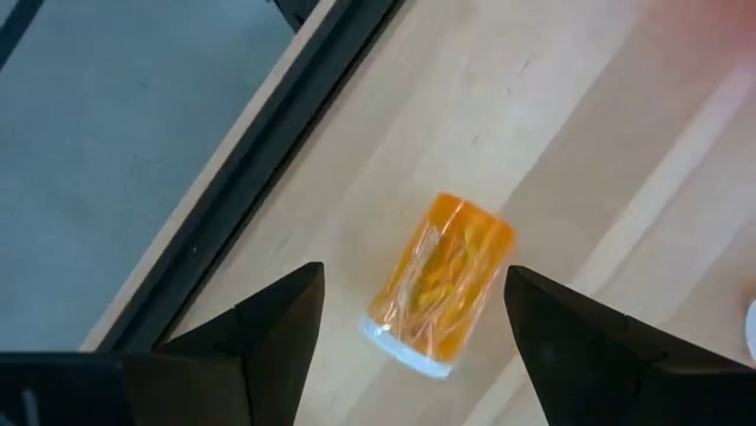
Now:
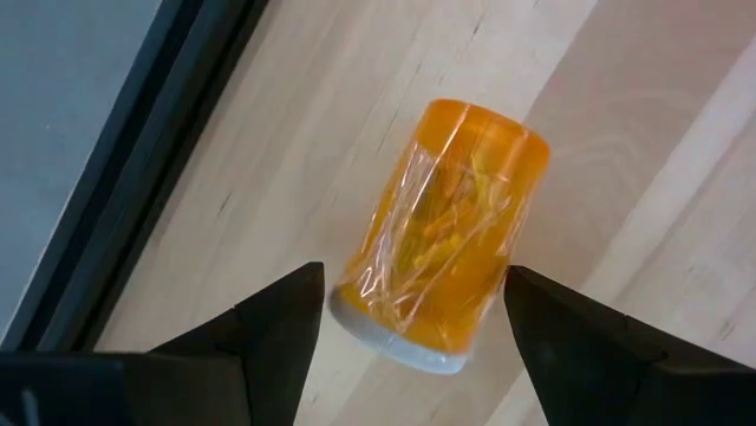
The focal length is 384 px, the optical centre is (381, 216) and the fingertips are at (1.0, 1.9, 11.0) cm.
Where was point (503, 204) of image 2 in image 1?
[482, 267]
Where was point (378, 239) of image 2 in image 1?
[399, 283]
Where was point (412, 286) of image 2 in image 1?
[420, 316]
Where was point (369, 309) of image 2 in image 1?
[389, 328]
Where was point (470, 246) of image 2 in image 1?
[459, 293]
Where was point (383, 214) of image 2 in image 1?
[403, 266]
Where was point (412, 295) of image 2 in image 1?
[419, 321]
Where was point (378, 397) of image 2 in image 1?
[382, 397]
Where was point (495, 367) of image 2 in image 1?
[471, 378]
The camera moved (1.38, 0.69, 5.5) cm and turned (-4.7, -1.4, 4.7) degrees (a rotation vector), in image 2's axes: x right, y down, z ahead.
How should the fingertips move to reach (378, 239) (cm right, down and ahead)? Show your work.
Same point in image 1: (399, 283)
Lens distortion: small
With the camera's turn undone = (399, 283) rotated by (4.7, 1.4, -4.7) degrees = (412, 249)
Parallax in x = 412 - 378 = 34 px
Pixels from centre = 412 - 381 = 31 px
Depth = (focal length * move right - pixels from centre * move ahead) / parallax = (384 * 1.38 - 31 * 5.5) / 34 = (529.92 - 170.5) / 34 = 359.42 / 34 = 10.6 cm
Right of the camera = (x - centre x) * depth / focal length = (378 - 381) * 10.6 / 384 = -0.1 cm
Down from the camera = (y - centre y) * depth / focal length = (239 - 216) * 10.6 / 384 = 0.6 cm
Offset = (right, down, depth) - fingertips = (-0.1, 0.6, 10.6) - (1.0, 1.9, 11.0) = (-1.1, -1.3, -0.4) cm
Would the fingertips close on that exact spot? maybe
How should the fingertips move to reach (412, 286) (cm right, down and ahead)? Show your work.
Same point in image 1: (420, 316)
Lens distortion: small
With the camera's turn undone = (420, 316) rotated by (4.7, 1.4, -4.7) degrees = (435, 279)
Parallax in x = 435 - 412 = 23 px
Pixels from centre = 435 - 381 = 54 px
Depth = (focal length * move right - pixels from centre * move ahead) / parallax = (384 * 1.38 - 54 * 5.5) / 23 = (529.92 - 297) / 23 = 232.92 / 23 = 10.1 cm
Right of the camera = (x - centre x) * depth / focal length = (412 - 381) * 10.1 / 384 = 0.8 cm
Down from the camera = (y - centre y) * depth / focal length = (286 - 216) * 10.1 / 384 = 1.8 cm
Offset = (right, down, depth) - fingertips = (0.8, 1.8, 10.1) - (1.0, 1.9, 11.0) = (-0.2, -0.1, -0.9) cm
Would the fingertips close on that exact spot? yes
